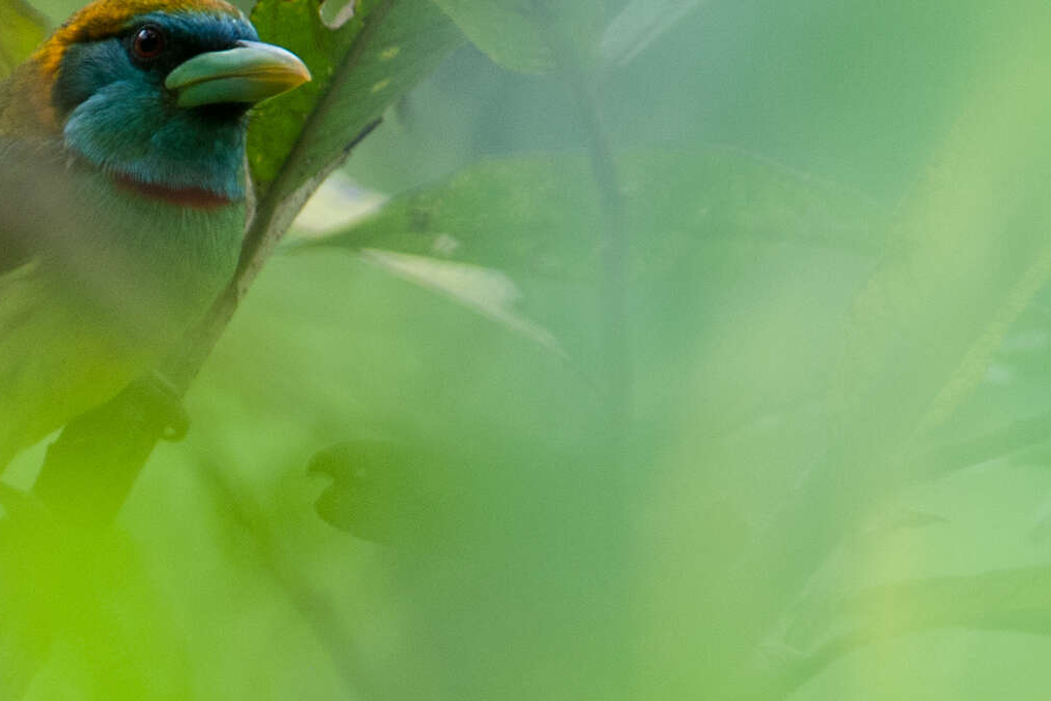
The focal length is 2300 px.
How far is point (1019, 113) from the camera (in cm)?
23.3
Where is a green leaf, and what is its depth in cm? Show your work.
Pixel: (658, 212)
Edge pixels: (303, 242), (878, 208)
Size in pixels = √((878 − 303)² + (242 − 208)²) = 576 px
Actual size ≈ 10.2 cm
Depth = focal length × actual size ÷ size in pixels = 2300 × 10.2 ÷ 576 = 40.7 cm
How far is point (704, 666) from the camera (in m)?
0.27
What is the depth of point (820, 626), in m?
0.33
